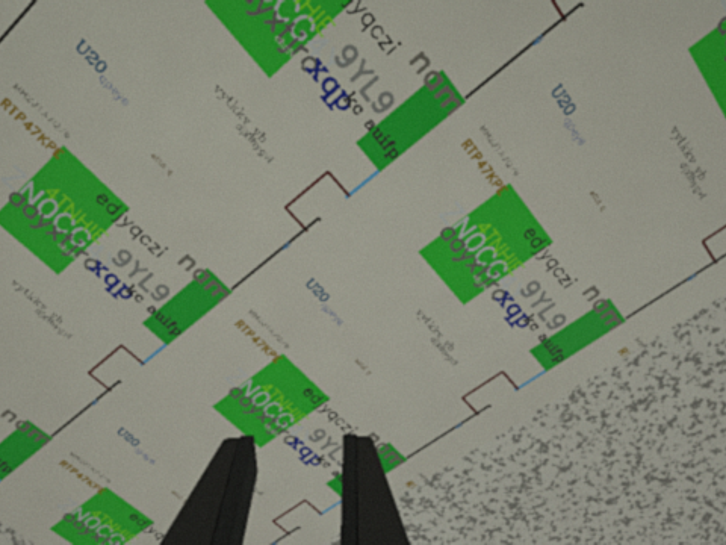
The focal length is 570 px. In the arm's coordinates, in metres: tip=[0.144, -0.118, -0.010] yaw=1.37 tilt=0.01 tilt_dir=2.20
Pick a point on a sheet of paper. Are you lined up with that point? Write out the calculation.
Sheet of paper: pixel (297, 233)
Where the gripper would land: (321, 261)
Offset right in the picture ≈ -0.007 m
Offset up in the picture ≈ 0.009 m
Picture right, in the arm's axes = (cos(yaw), sin(yaw)) = (cos(1.37), sin(1.37)) = (0.199, 0.980)
Picture up, in the arm's axes = (-sin(yaw), cos(yaw)) = (-0.980, 0.199)
Move = offset right · picture right + offset up · picture up = -0.007 · (0.199, 0.980) + 0.009 · (-0.980, 0.199) = (-0.010, -0.005) m
Goal = tip + move = (0.144, -0.118) + (-0.010, -0.005) = (0.134, -0.123) m
Length of the move = √((-0.010)² + (-0.005)²) = 0.011 m
Lined up (within 0.02 m)? 0.011 < 0.02, so yes
